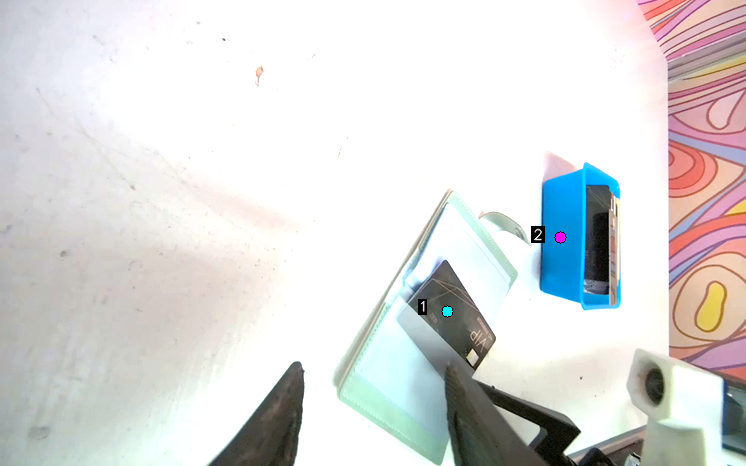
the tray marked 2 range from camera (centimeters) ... 26.0
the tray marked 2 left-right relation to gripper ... right
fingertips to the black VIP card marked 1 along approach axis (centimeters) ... 8.3
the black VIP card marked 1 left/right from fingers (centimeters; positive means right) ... 5.4
